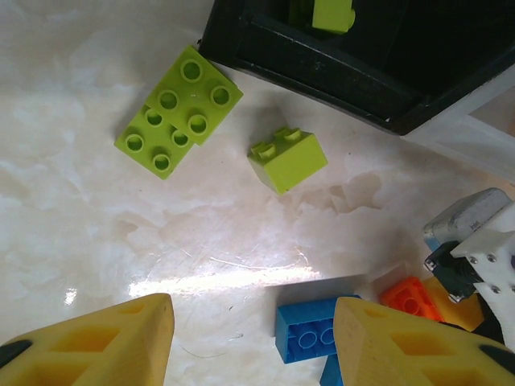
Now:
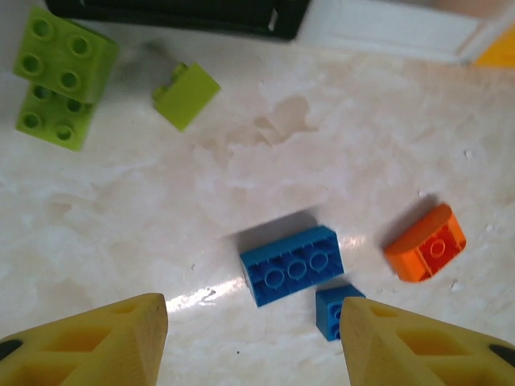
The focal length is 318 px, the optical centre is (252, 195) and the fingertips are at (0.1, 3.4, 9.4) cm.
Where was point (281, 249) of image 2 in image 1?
[320, 312]
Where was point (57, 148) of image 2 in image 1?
[143, 169]
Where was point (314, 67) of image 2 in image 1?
[396, 152]
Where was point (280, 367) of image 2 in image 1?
out of view
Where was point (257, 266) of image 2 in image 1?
[296, 326]
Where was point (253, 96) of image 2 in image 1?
[336, 165]
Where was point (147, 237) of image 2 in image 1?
[198, 272]
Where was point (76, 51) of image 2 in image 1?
[215, 100]
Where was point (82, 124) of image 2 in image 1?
[179, 156]
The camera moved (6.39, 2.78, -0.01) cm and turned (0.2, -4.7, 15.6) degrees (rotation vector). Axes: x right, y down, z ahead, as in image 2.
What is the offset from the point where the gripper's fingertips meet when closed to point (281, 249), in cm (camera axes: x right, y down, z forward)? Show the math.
In image 1: (320, 312)
Lens distortion: small
Corrected for the turn = (320, 312) rotated by (-0.2, 4.7, -15.6) degrees = (378, 289)
Disparity in x = 378 - 281 = 97 px
Pixels from centre = 378 - 252 = 126 px
Depth = (focal length * move right - pixels from centre * move ahead) / disparity = (318 * 6.39 - 126 * (-0.01)) / 97 = (2032.02 - (-1.26)) / 97 = 2033.28 / 97 = 21.0 cm
Right of the camera = (x - centre x) * depth / focal length = (281 - 252) * 21.0 / 318 = 1.9 cm
Down from the camera = (y - centre y) * depth / focal length = (249 - 195) * 21.0 / 318 = 3.6 cm
From the fingertips = (right, down, depth) - fingertips = (1.9, 3.6, 21.0) - (0.1, 3.4, 9.4) = (1.8, 0.2, 11.6) cm
Is that point where the fingertips would close? no
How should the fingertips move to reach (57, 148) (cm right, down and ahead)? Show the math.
In image 1: (143, 169)
Lens distortion: small
Corrected for the turn = (143, 169) rotated by (-0.2, 4.7, -15.6) degrees = (168, 197)
Disparity in x = 168 - 57 = 111 px
Pixels from centre = 168 - 252 = -84 px
Depth = (focal length * move right - pixels from centre * move ahead) / disparity = (318 * 6.39 - (-84) * (-0.01)) / 111 = (2032.02 - 0.84) / 111 = 2031.18 / 111 = 18.3 cm
Right of the camera ≈ -11.4 cm
Down from the camera ≈ -2.8 cm
From the fingertips = (right, down, depth) - fingertips = (-11.4, -2.8, 18.3) - (0.1, 3.4, 9.4) = (-11.5, -6.2, 8.9) cm
Is that point where the fingertips would close? no
